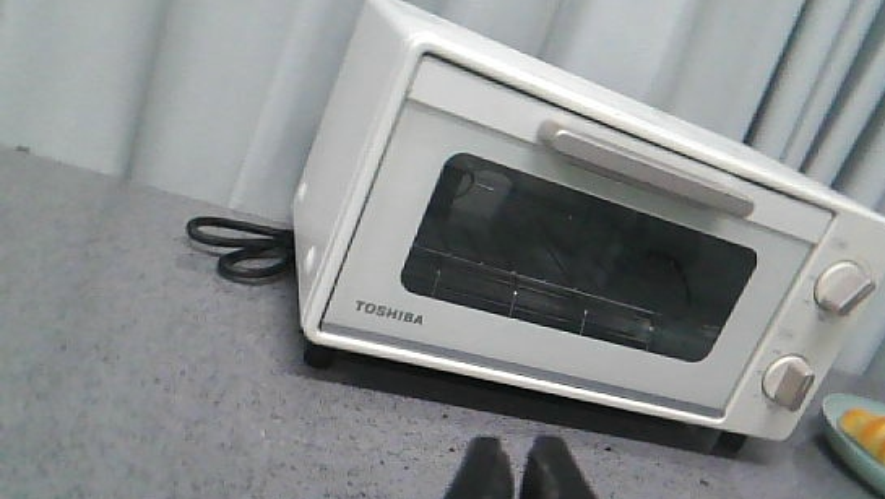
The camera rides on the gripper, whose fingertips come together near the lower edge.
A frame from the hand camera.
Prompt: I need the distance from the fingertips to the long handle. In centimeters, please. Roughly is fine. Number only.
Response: 35

